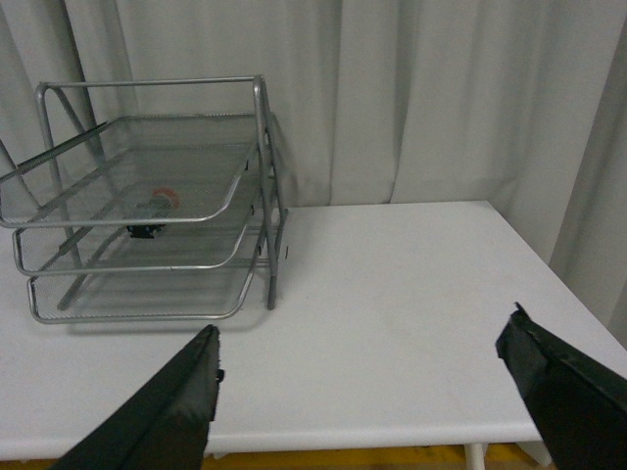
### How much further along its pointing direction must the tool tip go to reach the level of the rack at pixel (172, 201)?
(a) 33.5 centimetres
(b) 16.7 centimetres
a

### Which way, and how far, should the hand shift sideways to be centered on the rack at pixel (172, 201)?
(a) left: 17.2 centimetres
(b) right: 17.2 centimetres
a

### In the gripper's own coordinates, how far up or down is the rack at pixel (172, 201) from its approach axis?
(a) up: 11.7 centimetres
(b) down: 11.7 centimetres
b

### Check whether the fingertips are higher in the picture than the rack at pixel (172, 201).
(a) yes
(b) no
b

